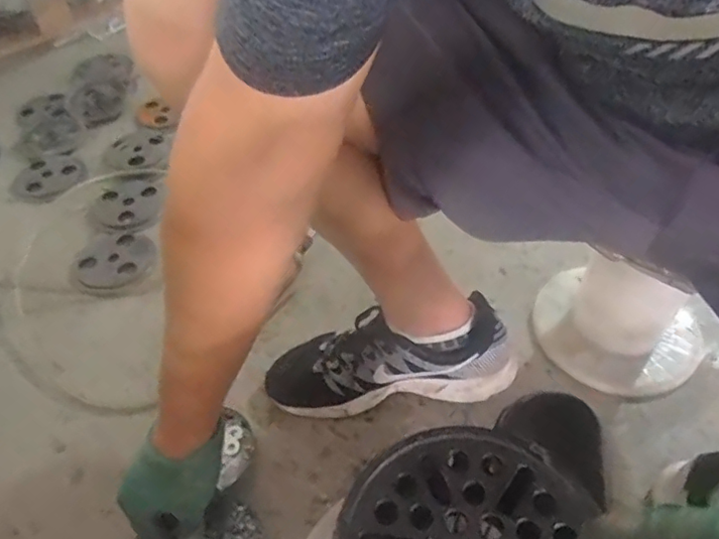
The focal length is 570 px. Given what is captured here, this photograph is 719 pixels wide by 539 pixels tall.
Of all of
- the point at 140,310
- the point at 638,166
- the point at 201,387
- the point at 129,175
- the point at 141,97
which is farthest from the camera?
the point at 141,97

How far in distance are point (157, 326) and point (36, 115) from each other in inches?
26.08

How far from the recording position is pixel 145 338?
680 mm

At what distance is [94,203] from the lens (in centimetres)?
93.5

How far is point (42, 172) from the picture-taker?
3.267 ft

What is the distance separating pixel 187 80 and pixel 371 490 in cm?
30.8

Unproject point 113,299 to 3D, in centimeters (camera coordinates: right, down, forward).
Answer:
(-34.7, 4.3, 80.0)

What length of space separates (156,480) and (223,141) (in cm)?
30.4

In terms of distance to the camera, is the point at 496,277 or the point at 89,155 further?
the point at 89,155

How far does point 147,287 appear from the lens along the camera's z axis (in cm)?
82.8

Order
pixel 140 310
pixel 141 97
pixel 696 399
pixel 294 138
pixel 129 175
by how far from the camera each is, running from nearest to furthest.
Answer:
pixel 294 138
pixel 696 399
pixel 140 310
pixel 129 175
pixel 141 97

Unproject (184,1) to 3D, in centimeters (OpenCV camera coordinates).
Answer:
(-12.3, -18.7, 40.2)

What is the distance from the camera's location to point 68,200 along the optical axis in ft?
3.013

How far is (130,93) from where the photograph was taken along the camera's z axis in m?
1.138

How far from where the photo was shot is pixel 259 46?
0.942 feet

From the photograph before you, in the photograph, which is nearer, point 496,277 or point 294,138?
point 294,138

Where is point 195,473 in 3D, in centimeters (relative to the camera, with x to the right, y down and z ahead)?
(-13.8, 17.1, 47.2)

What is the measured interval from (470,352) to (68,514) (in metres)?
0.465

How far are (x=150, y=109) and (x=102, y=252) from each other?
385 millimetres

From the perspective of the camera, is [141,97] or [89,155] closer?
[89,155]

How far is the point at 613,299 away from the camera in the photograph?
0.630 m

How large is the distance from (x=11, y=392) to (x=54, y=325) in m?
0.120

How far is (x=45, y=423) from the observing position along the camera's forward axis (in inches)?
26.03
